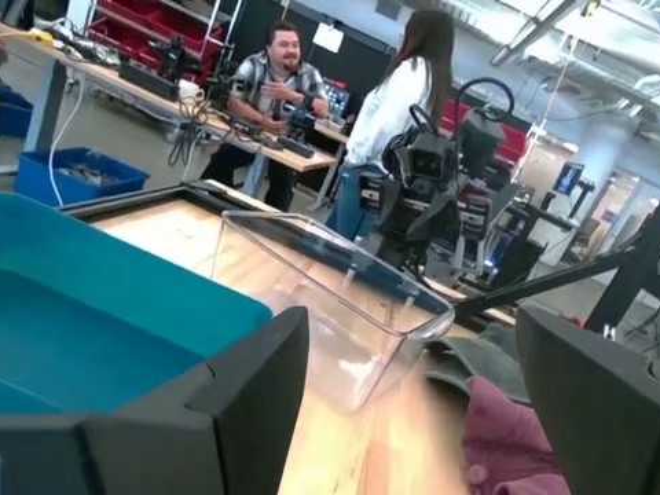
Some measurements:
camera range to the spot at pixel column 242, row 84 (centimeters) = 264
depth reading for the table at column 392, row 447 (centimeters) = 40
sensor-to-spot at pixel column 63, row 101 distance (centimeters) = 294
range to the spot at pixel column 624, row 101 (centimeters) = 414
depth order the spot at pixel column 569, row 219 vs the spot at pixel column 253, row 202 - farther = spot at pixel column 569, row 219
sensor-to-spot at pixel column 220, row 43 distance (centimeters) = 424
